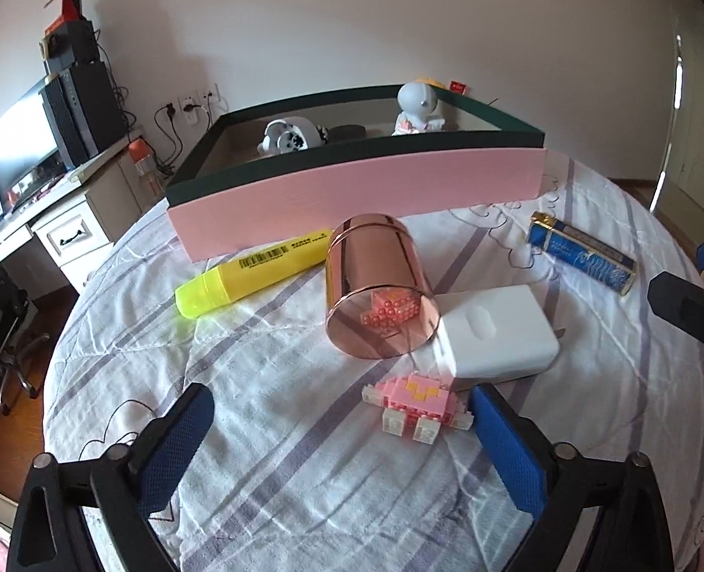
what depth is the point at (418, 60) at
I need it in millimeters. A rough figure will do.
1069 millimeters
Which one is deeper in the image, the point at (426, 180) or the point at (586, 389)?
the point at (426, 180)
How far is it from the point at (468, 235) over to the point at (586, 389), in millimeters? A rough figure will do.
121 millimeters
